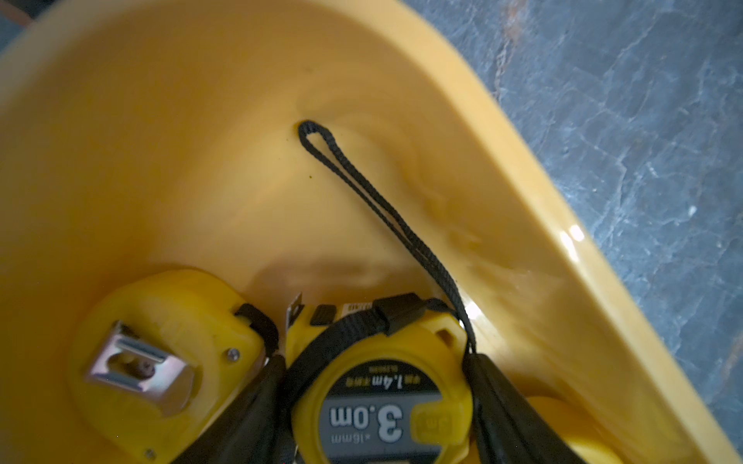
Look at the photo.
Q: What offset, measured in the gripper's frame, separates the fingertips from the storage box @ (502,202)?
Options: 2.5 cm to the right, 6.8 cm down, 1.3 cm back | 2.5 cm to the left, 6.8 cm up, 1.3 cm back | 2.5 cm to the left, 6.8 cm down, 1.3 cm back | 2.5 cm to the right, 6.8 cm up, 1.3 cm back
A: 2.5 cm to the right, 6.8 cm up, 1.3 cm back
Q: Distance from the end of the fingers to the tape measure @ (362,418), please.
Options: 1.0 cm | 4.4 cm | 2.1 cm
A: 2.1 cm
